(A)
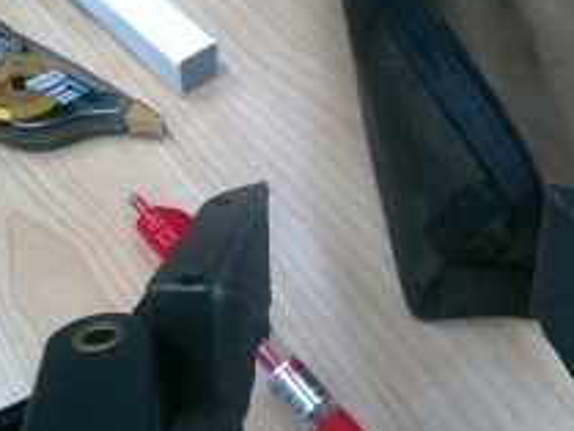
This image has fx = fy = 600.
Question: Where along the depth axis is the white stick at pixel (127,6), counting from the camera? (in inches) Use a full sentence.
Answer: Looking through the camera, the white stick at pixel (127,6) is about 9.1 inches away.

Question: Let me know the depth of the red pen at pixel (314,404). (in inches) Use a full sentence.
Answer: From the viewpoint of this photo, the red pen at pixel (314,404) is 6.3 inches away.

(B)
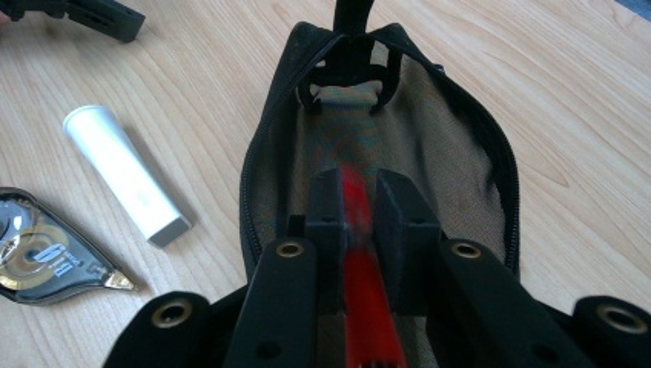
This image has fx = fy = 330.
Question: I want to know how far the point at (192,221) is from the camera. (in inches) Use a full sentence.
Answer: Seen from the camera, the point at (192,221) lies at a depth of 7.1 inches.

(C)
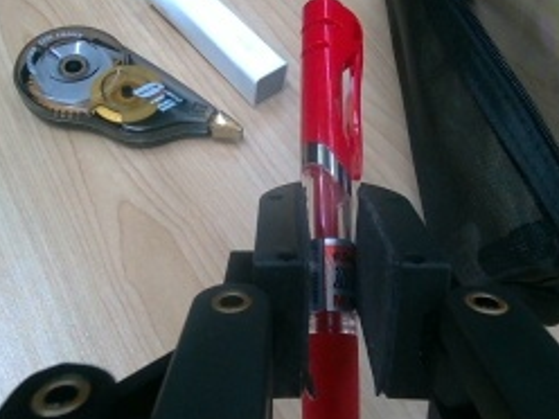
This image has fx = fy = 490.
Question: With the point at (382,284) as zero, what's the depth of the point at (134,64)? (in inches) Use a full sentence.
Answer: The depth offset of the point at (134,64) relative to the point at (382,284) is 5.3 inches.

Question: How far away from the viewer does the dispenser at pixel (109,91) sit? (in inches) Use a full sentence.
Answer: The camera sees the dispenser at pixel (109,91) at a depth of 8.1 inches.

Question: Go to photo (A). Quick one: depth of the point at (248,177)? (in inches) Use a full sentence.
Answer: The camera sees the point at (248,177) at a depth of 8.5 inches.

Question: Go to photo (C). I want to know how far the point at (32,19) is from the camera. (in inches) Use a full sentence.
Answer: The camera is separated from the point at (32,19) by 9.5 inches.

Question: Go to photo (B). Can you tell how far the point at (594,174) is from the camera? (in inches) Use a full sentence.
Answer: Measured from the camera, the point at (594,174) is 8.0 inches away.

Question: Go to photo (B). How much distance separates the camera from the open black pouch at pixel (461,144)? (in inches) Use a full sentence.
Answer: The z-distance from the camera to the open black pouch at pixel (461,144) is 5.4 inches.

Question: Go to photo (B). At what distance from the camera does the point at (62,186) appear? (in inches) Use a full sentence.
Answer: Seen from the camera, the point at (62,186) lies at a depth of 7.4 inches.

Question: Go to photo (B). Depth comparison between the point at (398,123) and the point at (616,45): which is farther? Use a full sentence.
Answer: When the point at (398,123) and the point at (616,45) are compared by camera distance, the farther is the point at (616,45).

